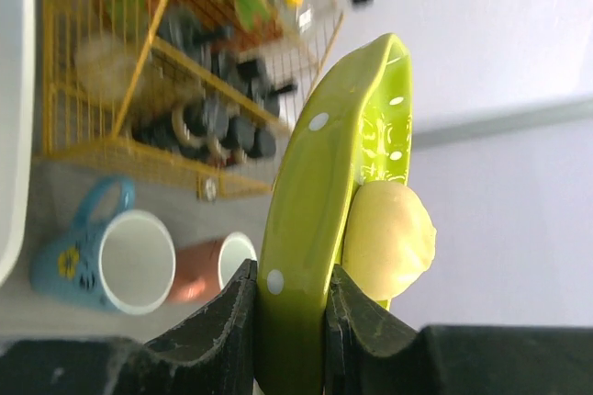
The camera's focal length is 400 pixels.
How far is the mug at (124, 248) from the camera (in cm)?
31.0
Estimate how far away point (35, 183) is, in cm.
35.5
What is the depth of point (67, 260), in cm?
30.3
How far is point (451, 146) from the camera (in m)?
0.948
